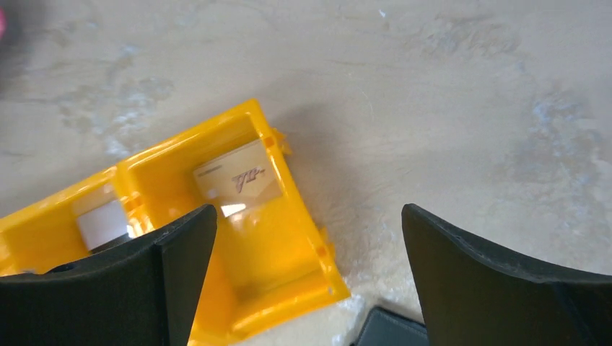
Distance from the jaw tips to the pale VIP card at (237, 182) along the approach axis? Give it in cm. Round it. 10
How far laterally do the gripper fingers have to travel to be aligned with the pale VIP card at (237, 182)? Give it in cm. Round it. left: 7
